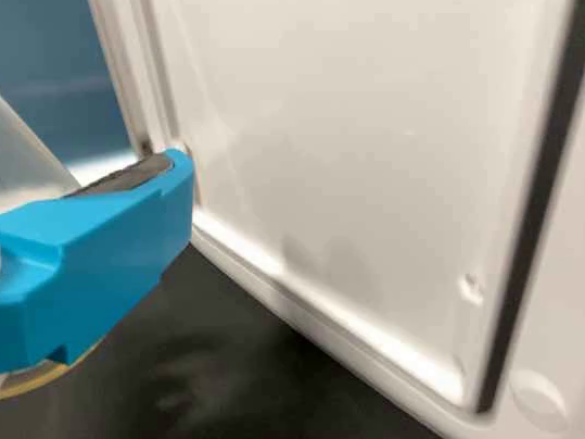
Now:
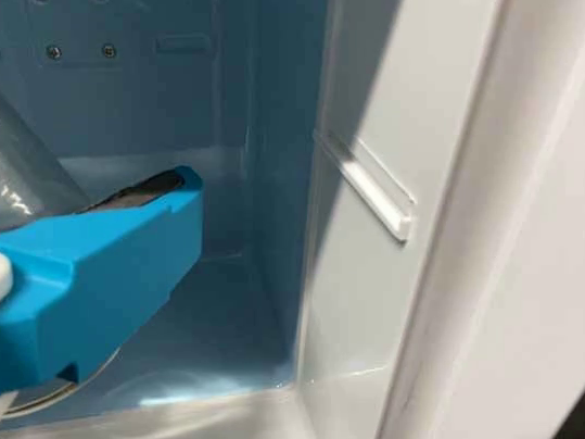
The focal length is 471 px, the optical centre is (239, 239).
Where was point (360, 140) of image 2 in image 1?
out of view
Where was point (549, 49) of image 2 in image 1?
out of view
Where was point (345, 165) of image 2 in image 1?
out of view
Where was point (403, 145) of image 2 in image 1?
out of view
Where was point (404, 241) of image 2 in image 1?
out of view
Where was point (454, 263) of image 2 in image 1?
out of view
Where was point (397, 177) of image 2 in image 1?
out of view
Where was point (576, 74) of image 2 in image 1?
out of view
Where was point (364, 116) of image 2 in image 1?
out of view
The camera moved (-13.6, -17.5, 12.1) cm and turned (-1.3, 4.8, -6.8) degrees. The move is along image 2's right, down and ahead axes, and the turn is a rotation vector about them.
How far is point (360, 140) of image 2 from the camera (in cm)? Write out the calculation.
Same point in image 1: out of view, so can't triangulate
Depth ~ 14.9 cm
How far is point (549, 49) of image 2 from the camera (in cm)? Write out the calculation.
Same point in image 1: out of view, so can't triangulate
Depth ~ 9.2 cm
